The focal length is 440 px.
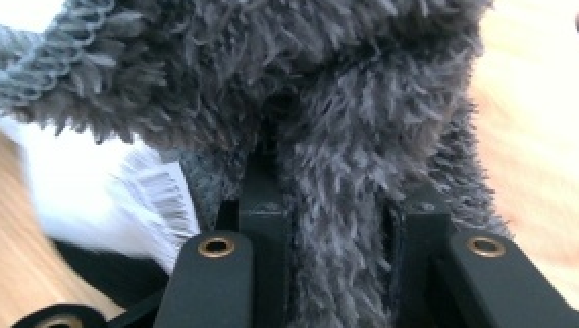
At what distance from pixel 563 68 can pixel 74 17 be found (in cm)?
28.3

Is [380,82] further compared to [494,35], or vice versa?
[494,35]

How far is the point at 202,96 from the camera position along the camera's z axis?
0.285 ft

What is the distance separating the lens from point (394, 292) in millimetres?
77

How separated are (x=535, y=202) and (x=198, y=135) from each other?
0.643 ft

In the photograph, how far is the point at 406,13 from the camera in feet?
0.24

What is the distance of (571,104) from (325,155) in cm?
23.5

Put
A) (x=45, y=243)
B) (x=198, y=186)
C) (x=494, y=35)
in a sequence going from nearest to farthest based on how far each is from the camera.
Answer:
(x=198, y=186) < (x=45, y=243) < (x=494, y=35)

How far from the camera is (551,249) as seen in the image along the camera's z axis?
210mm

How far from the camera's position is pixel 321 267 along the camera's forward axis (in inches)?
3.01

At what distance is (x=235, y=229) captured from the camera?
0.08 meters

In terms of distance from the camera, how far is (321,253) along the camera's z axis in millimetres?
77

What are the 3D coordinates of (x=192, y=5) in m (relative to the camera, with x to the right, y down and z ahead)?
(-0.017, -0.028, 0.077)

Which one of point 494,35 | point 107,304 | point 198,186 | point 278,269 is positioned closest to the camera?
point 278,269

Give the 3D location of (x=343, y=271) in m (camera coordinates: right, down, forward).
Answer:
(0.009, 0.018, 0.075)

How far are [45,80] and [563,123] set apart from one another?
0.26 metres

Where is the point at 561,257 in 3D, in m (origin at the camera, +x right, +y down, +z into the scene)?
(0.127, 0.044, 0.208)

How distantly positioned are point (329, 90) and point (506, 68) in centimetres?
23.5

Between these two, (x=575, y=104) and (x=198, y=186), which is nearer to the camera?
(x=198, y=186)

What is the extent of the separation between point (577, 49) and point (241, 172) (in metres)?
0.27

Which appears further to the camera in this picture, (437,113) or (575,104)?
(575,104)

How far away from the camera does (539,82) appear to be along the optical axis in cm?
26.4

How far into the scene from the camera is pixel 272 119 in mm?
91
